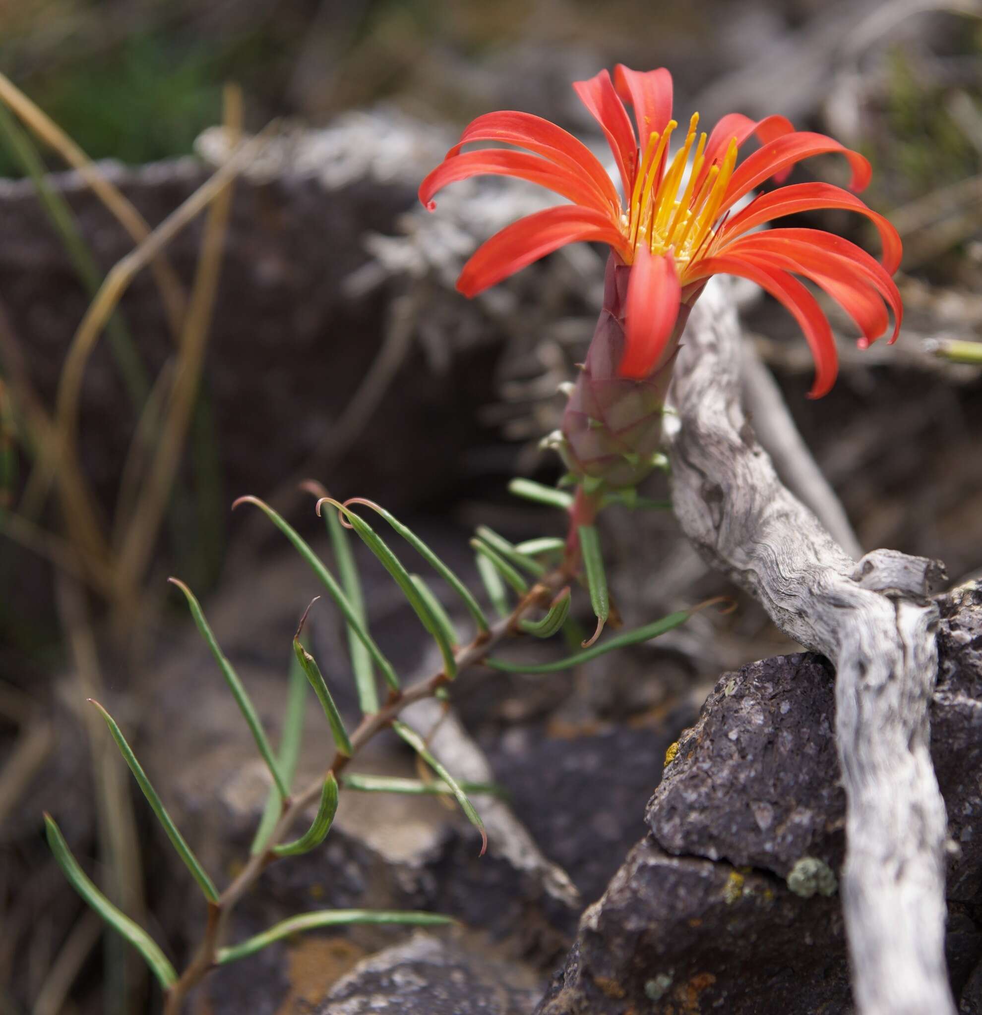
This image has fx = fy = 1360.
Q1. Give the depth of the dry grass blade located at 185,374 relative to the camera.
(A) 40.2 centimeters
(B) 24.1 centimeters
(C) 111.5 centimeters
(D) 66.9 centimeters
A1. B

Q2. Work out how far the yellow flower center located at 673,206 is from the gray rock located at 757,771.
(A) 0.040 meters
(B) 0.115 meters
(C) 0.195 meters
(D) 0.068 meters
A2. D

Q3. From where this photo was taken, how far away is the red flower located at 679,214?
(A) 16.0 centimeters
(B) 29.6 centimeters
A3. A

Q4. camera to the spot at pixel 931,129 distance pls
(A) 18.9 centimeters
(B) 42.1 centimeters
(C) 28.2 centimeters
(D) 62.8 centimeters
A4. C

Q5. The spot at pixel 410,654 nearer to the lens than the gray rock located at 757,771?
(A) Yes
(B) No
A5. B

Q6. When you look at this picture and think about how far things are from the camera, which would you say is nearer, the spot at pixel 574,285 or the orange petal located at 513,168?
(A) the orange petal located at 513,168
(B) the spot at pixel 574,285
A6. A

